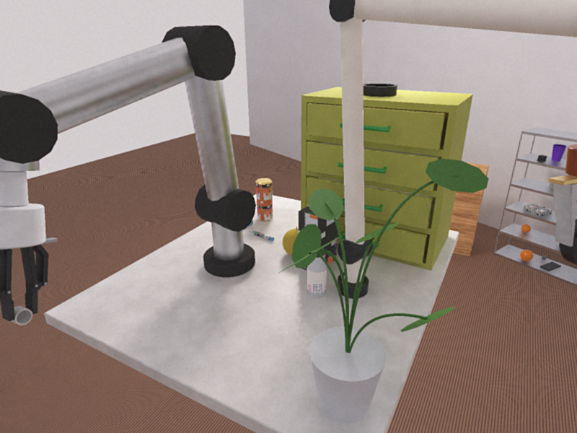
Operator: Depth to the bottle at column 316, row 278, please.
A: 0.538 metres
B: 0.199 metres
C: 0.885 metres
D: 0.327 metres
Robot: C
Operator: Find the distance between the can at column 264, row 199 and the camera.
A: 1.902 metres
B: 2.860 metres
C: 1.265 metres
Robot: C
Operator: I want to know how far the cap at column 22, row 315 is from the camera.
A: 3.003 metres
B: 0.675 metres
C: 0.320 metres
D: 1.424 metres
Robot: B
Operator: What's the distance to the surface at column 410, row 178 from the camera position?
A: 3.766 metres
B: 2.375 metres
C: 1.498 metres
D: 0.945 metres
Robot: D
